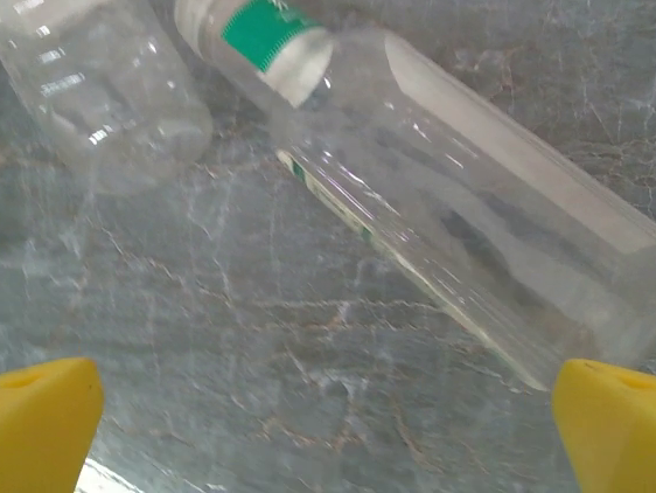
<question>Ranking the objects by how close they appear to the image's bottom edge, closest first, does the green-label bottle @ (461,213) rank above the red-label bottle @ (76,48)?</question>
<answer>Yes.</answer>
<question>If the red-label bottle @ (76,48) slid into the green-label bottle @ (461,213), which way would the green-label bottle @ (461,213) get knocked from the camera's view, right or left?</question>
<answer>Right.</answer>
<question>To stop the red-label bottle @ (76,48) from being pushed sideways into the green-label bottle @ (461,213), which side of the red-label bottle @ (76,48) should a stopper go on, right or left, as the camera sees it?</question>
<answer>Right.</answer>
